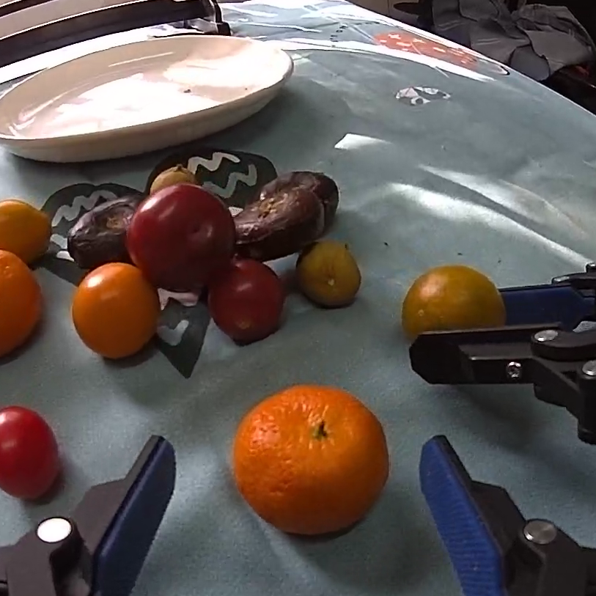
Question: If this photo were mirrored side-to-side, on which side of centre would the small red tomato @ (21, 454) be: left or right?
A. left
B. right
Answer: B

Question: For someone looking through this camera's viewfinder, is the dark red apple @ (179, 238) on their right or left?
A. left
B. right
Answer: A

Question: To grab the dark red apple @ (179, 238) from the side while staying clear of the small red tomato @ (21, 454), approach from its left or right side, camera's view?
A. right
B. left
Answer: A

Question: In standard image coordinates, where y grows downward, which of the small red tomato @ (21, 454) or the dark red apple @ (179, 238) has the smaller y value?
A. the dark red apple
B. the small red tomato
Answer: A

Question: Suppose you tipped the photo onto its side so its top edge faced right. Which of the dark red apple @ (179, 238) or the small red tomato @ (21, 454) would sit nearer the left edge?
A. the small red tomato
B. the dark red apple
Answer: A

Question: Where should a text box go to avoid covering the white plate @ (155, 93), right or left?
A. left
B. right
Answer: B

